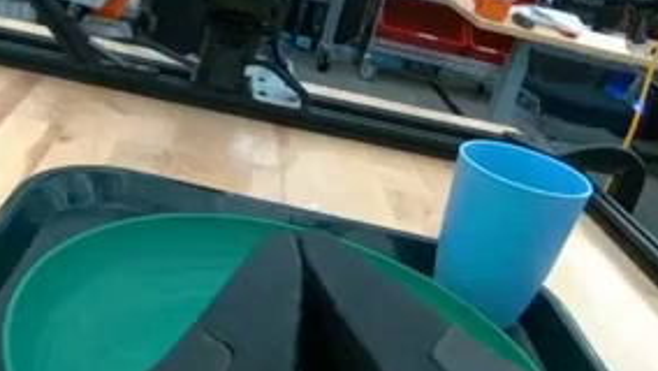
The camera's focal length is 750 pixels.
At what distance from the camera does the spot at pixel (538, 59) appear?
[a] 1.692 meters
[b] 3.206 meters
b
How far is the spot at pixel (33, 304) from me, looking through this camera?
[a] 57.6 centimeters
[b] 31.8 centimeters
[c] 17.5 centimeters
b
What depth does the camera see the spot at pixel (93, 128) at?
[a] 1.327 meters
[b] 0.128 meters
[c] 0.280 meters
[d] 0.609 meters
d
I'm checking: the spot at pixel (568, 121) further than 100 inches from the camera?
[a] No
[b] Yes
b
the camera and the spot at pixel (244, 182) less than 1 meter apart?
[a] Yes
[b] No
a
